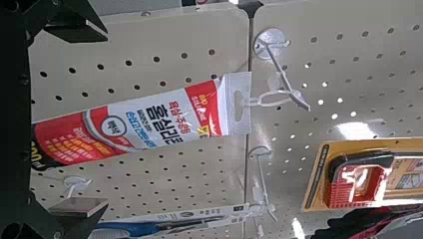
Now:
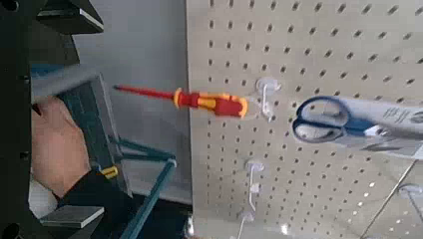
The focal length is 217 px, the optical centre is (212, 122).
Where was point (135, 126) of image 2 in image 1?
out of view
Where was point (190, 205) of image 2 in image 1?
out of view
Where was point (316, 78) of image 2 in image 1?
[119, 166]
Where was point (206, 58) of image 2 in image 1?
out of view
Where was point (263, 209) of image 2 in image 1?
out of view
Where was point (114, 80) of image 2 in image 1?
out of view
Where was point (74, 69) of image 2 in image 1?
out of view
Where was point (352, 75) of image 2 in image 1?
[149, 157]
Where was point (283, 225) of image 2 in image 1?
out of view
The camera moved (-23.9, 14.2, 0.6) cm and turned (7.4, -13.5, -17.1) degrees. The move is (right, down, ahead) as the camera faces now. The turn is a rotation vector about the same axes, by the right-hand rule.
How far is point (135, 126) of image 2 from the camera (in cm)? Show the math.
Same point in image 1: out of view, so can't triangulate
Estimated depth ~ 51.7 cm
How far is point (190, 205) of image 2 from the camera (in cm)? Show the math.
Same point in image 1: out of view, so can't triangulate
Estimated depth ~ 60.6 cm
